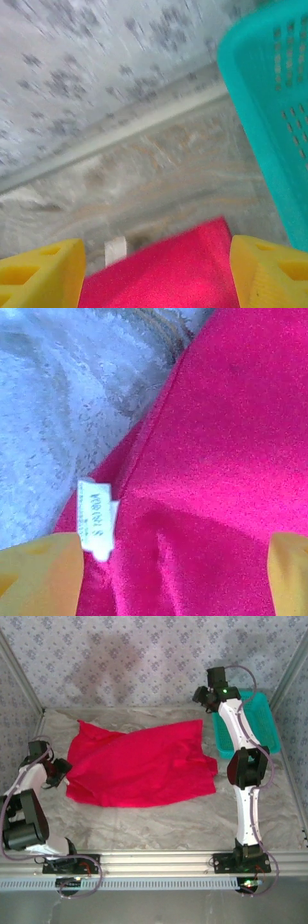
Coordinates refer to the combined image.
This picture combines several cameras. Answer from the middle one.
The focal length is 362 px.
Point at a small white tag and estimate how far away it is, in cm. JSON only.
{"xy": [97, 518], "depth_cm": 12.8}
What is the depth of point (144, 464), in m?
0.137
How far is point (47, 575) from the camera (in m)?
0.070
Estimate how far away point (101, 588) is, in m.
0.139
